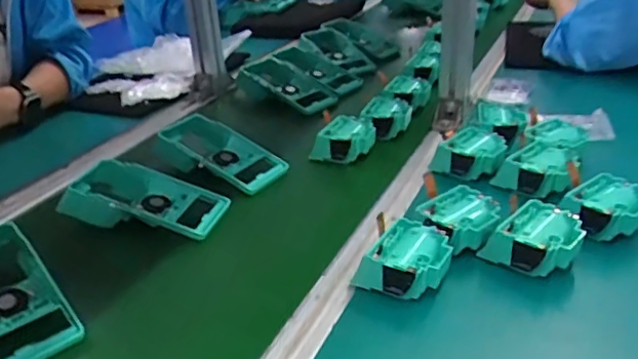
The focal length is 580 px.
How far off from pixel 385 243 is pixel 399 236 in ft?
0.06

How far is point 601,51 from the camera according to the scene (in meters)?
0.97

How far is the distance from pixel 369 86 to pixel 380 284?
546 millimetres

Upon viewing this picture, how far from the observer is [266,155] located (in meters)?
0.79

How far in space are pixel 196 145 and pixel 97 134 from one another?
21.1 centimetres

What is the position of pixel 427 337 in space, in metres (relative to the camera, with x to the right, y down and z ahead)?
(0.120, 0.176, 0.645)

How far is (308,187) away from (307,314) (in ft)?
0.96

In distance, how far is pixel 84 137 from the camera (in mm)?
947

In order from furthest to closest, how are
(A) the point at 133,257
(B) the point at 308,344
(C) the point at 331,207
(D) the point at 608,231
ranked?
(C) the point at 331,207 > (A) the point at 133,257 > (D) the point at 608,231 > (B) the point at 308,344

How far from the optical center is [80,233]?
0.68m

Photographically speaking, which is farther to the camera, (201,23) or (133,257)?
(201,23)

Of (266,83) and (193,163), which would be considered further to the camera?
(266,83)

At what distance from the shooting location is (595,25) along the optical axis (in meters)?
0.94

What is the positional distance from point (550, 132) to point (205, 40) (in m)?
0.63

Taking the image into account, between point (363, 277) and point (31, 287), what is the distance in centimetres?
31.7

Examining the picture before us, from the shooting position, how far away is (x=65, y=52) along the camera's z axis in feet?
3.47

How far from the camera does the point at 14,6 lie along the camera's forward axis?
1010 mm

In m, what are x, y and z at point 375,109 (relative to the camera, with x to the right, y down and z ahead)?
(0.084, -0.103, 0.854)

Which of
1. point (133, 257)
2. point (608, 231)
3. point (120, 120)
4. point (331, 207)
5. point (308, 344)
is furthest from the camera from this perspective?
point (120, 120)

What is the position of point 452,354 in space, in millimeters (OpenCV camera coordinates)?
(151, 197, 656)

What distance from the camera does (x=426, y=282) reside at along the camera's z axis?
0.51 m

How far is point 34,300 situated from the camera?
543 millimetres

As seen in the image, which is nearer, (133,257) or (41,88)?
(133,257)
